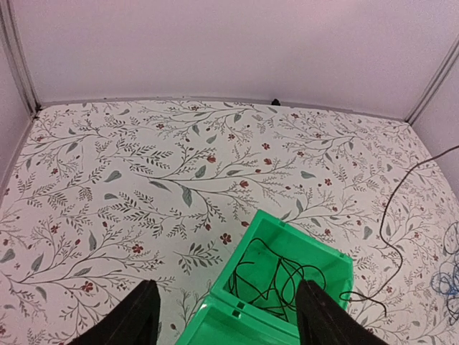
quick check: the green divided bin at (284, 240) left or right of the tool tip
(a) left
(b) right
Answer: b
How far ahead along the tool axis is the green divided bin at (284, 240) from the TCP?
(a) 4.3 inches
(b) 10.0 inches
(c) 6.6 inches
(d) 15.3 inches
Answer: c
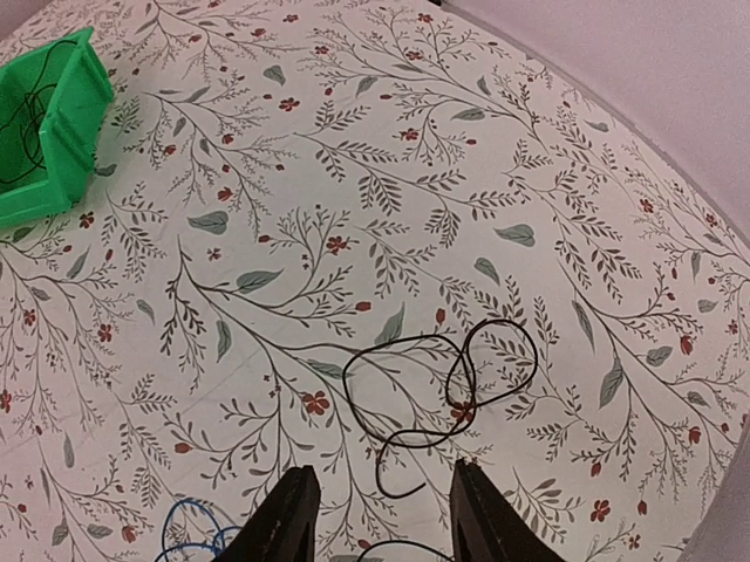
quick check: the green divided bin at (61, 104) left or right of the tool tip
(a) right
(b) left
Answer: b
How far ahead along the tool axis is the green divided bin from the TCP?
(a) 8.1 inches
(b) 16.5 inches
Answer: a
